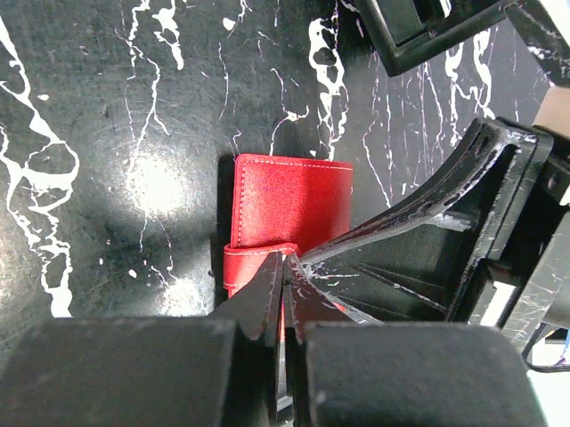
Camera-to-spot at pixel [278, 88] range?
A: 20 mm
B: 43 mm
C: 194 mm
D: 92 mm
C
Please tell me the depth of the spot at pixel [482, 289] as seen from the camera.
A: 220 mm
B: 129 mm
B
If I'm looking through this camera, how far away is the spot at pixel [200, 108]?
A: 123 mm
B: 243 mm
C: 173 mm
C
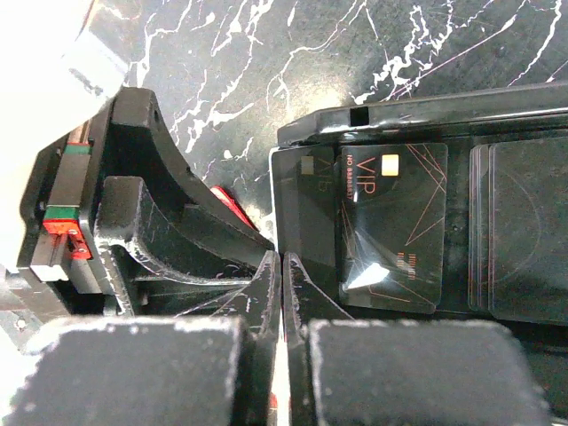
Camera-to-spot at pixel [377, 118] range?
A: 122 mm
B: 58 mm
A
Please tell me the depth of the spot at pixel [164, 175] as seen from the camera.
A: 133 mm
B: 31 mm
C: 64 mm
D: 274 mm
A
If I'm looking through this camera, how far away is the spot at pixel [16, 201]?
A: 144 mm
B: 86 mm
B
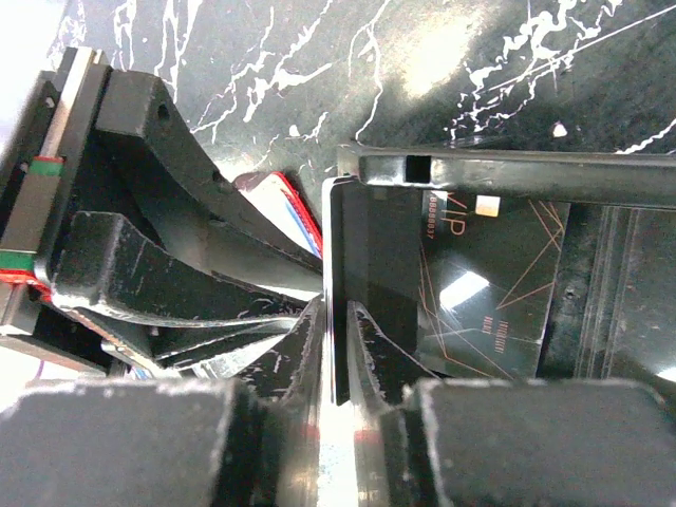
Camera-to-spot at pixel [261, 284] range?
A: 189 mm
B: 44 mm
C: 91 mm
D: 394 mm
A
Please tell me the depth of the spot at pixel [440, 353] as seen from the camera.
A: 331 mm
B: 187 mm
B
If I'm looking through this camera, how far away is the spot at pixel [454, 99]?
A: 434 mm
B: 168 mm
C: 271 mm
B
